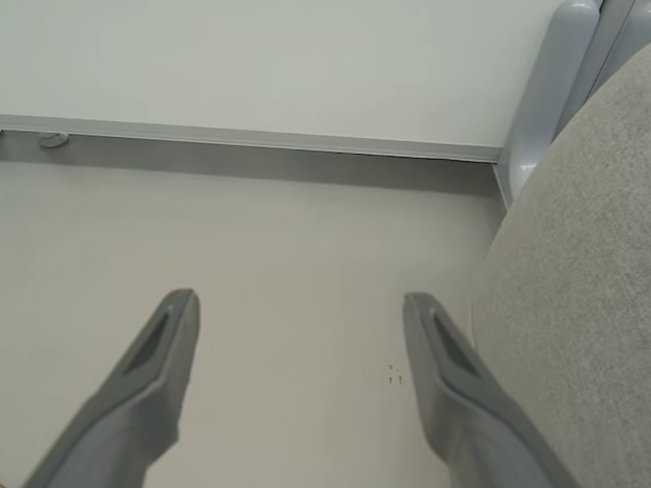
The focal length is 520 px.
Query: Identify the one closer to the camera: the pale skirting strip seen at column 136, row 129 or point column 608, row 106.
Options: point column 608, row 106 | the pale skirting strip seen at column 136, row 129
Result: point column 608, row 106
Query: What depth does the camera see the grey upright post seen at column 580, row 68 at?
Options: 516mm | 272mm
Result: 516mm
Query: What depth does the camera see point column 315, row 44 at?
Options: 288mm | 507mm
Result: 507mm
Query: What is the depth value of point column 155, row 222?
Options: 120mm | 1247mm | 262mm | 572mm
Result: 572mm
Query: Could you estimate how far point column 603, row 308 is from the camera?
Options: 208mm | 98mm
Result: 208mm
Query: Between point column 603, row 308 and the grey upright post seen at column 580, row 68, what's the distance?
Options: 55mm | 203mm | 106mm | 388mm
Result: 388mm
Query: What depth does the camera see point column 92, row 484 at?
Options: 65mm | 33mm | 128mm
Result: 65mm
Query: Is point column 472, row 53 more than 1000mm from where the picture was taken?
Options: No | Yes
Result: No
